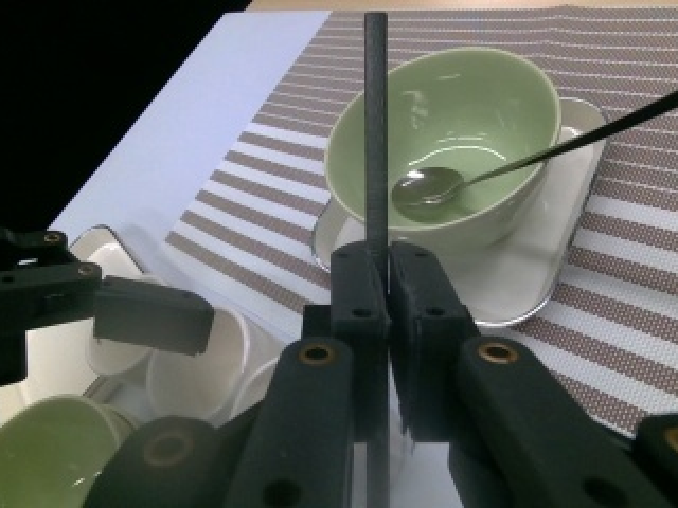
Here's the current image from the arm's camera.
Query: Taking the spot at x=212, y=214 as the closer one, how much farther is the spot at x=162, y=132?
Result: 10.2cm
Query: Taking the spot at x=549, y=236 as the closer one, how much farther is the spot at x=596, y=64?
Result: 4.6cm
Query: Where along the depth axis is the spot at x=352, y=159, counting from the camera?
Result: 27.3cm
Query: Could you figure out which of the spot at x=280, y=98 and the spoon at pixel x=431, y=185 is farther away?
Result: The spot at x=280, y=98
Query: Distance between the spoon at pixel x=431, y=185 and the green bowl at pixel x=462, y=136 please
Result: 4.2cm
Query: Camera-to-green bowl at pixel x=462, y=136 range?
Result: 28.3cm
